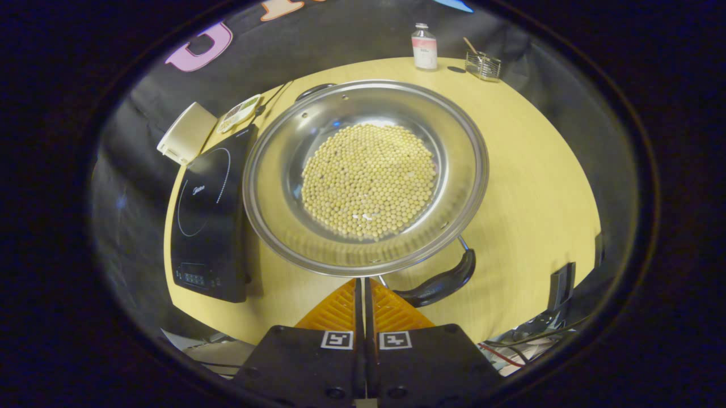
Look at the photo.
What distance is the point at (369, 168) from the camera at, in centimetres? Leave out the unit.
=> 22.6
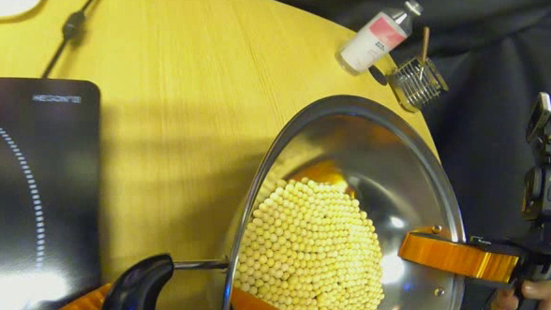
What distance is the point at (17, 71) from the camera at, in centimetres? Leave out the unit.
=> 18.8
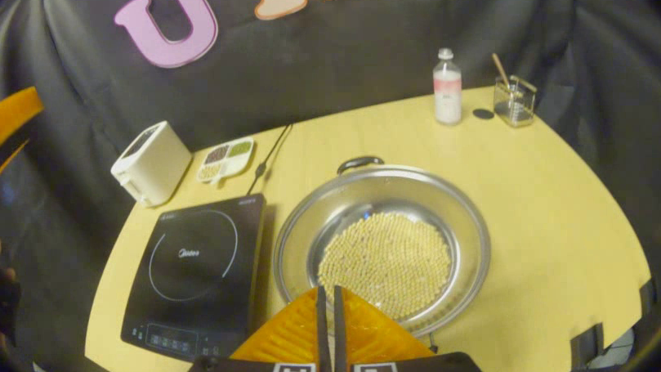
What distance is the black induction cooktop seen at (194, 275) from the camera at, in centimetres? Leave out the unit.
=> 34.4
